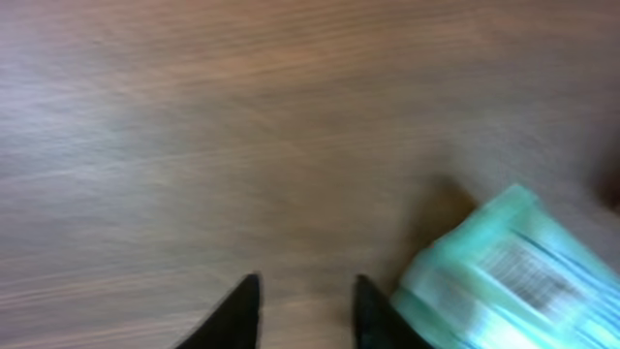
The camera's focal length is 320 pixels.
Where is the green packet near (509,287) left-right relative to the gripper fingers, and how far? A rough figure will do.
right 0.07 meters

